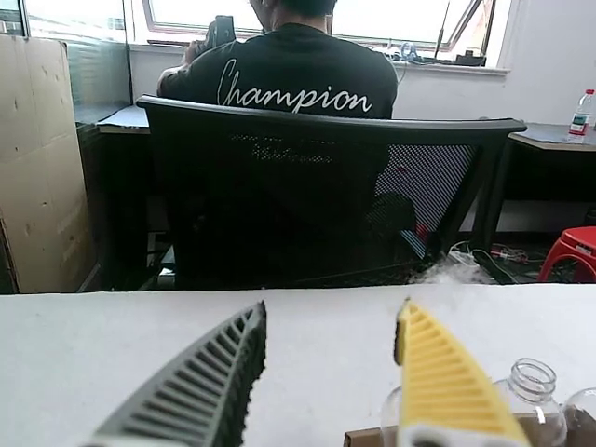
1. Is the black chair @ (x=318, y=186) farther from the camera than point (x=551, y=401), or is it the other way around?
the black chair @ (x=318, y=186)
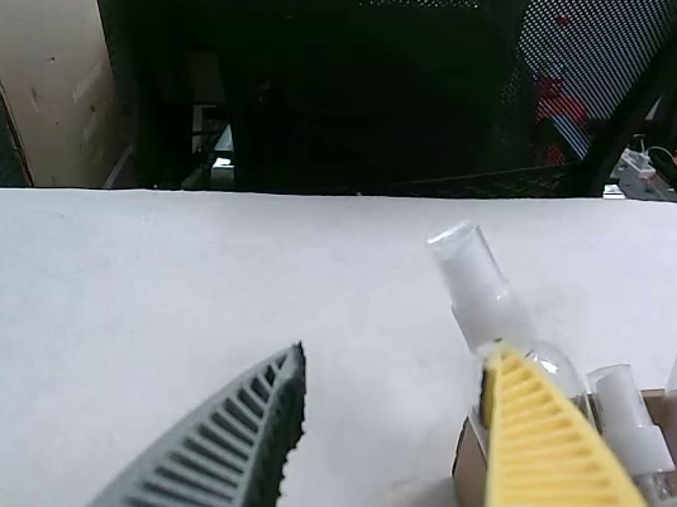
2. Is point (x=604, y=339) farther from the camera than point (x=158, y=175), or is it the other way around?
point (x=158, y=175)
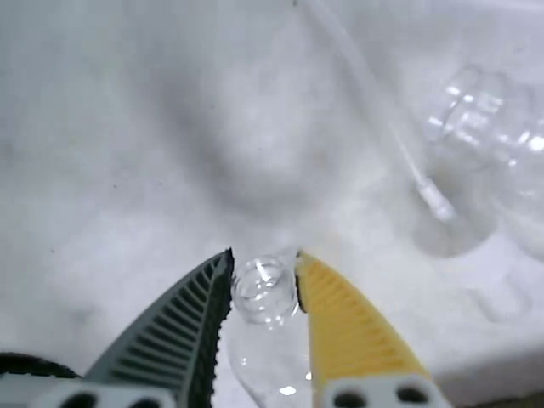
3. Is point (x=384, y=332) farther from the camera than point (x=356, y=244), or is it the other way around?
point (x=356, y=244)
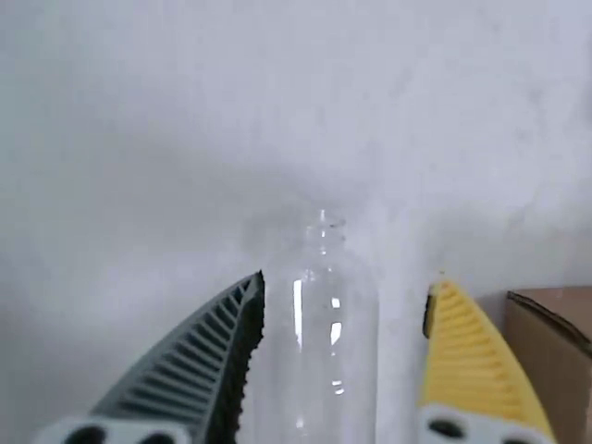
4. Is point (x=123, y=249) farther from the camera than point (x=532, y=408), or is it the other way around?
point (x=123, y=249)
